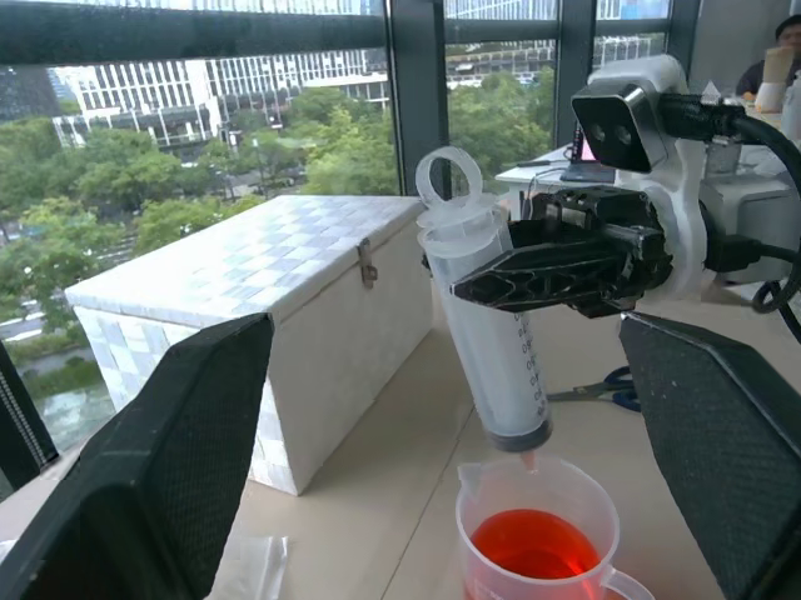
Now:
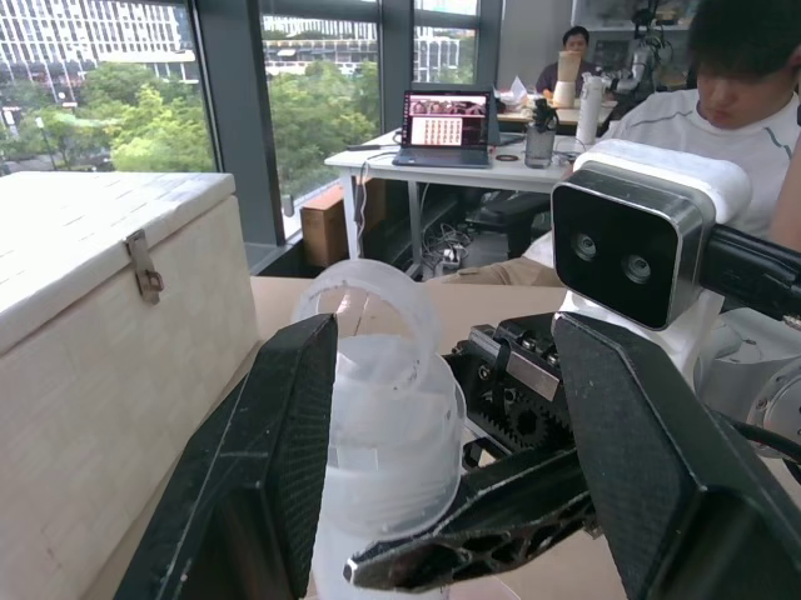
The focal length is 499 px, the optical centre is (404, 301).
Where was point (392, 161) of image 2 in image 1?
[560, 177]
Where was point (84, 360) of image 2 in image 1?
[331, 321]
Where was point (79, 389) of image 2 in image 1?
[327, 338]
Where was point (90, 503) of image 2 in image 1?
[325, 413]
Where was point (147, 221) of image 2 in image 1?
[369, 232]
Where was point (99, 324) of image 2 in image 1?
[340, 299]
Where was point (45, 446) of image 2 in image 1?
[309, 370]
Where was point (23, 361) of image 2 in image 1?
[305, 316]
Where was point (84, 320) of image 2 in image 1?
[334, 295]
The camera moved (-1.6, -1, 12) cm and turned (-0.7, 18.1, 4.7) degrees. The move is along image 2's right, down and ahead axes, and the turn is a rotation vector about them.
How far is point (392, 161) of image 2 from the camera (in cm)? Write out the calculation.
In image 1: (560, 177)
Lens distortion: small
With the camera's turn undone = (560, 177) rotated by (0.7, -18.1, -4.7) degrees = (388, 170)
Disparity in y = 170 − 161 = 9 px, too small to triangulate
Depth ≈ 161.3 cm
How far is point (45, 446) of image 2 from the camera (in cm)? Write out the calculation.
In image 1: (309, 370)
Lens distortion: too large to triangulate
Depth ≈ 24.4 cm
